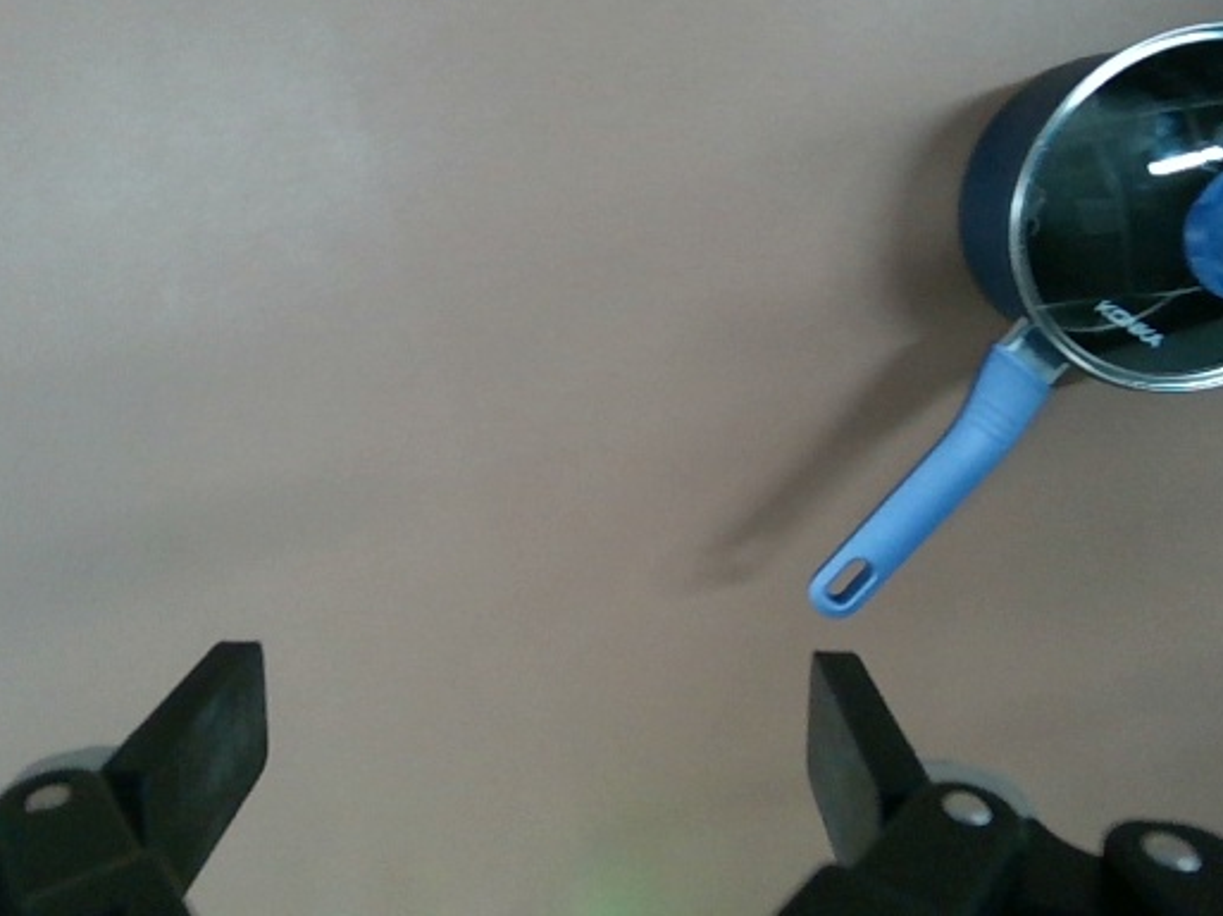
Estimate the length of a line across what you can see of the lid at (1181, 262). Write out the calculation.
Real size ≈ 16.8 cm
Opposite edges: (1181, 32), (1181, 387)
Apparent size = 387 - 32 = 355 px
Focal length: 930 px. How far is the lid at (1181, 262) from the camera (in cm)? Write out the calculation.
Distance = focal length × real size / apparent size = 930 × 16.8 / 355 = 44.0 cm
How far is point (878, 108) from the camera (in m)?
0.501
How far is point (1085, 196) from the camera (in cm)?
42.5
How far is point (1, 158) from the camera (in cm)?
51.4
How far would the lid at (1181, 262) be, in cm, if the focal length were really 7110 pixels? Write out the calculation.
Distance = focal length × real size / apparent size = 7110 × 16.8 / 355 = 336.5 cm
